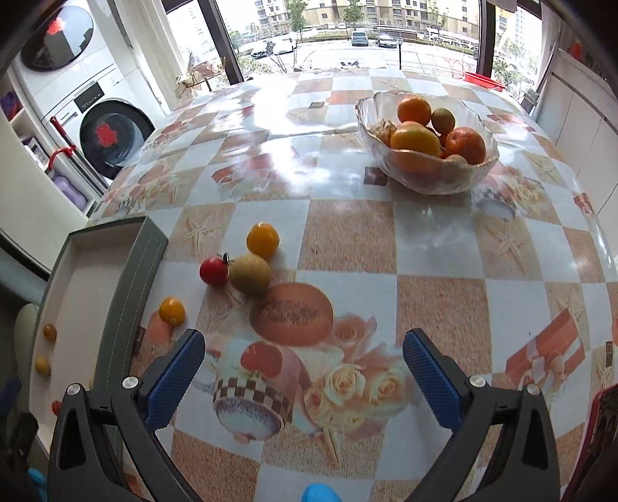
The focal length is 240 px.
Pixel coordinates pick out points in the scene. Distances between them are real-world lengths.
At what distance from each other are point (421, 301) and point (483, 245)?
0.239 feet

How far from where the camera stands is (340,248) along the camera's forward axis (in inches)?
6.36

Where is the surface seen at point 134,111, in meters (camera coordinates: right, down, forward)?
(-0.676, -0.610, 0.618)

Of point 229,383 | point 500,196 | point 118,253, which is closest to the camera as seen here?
point 229,383

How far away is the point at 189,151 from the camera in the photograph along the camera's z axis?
28.3 cm

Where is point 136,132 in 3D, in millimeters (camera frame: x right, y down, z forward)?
(-719, -570, 721)

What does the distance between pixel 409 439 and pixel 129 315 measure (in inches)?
8.33

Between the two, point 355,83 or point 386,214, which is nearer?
point 386,214

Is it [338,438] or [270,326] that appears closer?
[338,438]

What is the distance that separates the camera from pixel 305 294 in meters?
0.150

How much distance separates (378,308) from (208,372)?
11.6 cm

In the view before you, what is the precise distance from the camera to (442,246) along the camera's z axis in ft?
0.480

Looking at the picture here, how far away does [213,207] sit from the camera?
20.8 centimetres

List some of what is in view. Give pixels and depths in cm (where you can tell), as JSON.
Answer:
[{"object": "checked tablecloth", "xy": [348, 239], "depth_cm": 16.4}, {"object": "greenish-tan fruit", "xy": [250, 273], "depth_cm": 14.2}, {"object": "red cherry tomato", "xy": [213, 271], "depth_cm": 15.4}, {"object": "glass bowl", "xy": [425, 182]}, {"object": "small yellow tomato", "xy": [172, 311], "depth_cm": 14.7}, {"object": "yellow fruit", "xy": [263, 240], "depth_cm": 15.5}]

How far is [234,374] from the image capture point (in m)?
0.132

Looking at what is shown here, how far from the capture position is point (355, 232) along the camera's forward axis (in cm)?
16.5

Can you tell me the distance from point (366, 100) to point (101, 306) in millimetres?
326

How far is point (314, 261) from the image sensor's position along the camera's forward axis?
16.0 cm
